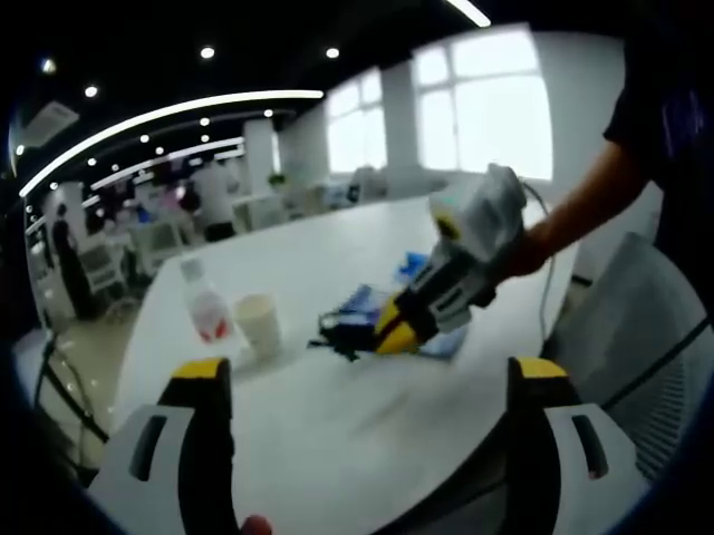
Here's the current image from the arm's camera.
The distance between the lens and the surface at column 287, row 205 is 3.07 metres.
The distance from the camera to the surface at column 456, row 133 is 2.37 metres.
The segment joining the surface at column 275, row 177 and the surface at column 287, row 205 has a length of 0.76 metres.
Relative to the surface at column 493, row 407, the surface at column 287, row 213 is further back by 2.90 metres.
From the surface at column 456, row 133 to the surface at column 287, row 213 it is 2.44 metres.
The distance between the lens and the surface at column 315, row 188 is 3.26 metres.
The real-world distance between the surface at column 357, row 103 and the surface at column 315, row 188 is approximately 1.80 metres.
